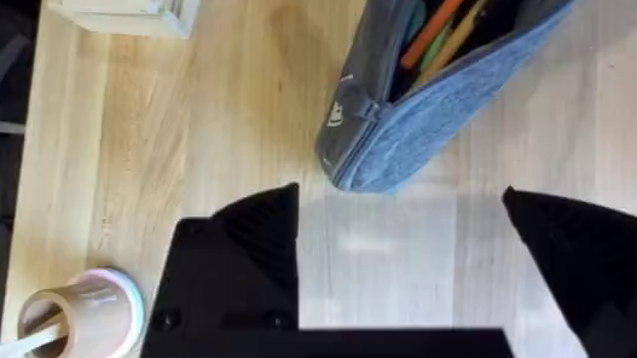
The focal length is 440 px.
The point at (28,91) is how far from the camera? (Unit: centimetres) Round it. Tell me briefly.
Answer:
It's 162 centimetres away.
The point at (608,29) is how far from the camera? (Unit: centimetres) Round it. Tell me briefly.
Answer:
It's 33 centimetres away.
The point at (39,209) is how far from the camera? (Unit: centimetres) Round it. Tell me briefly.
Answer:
It's 42 centimetres away.
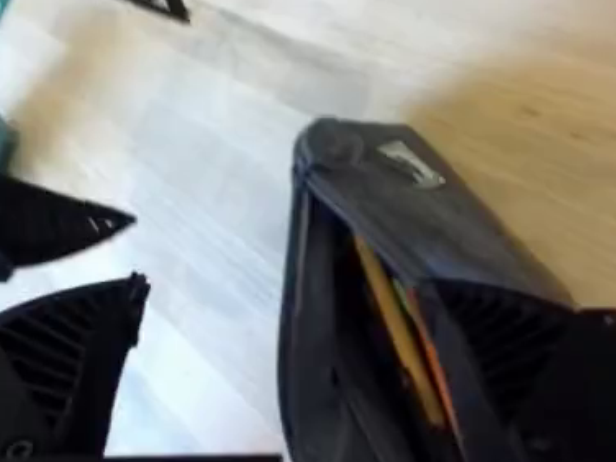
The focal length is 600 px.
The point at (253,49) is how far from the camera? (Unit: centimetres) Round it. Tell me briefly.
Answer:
It's 47 centimetres away.
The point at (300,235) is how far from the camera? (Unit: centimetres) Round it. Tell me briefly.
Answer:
It's 30 centimetres away.
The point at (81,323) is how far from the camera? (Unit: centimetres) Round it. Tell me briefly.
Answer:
It's 15 centimetres away.
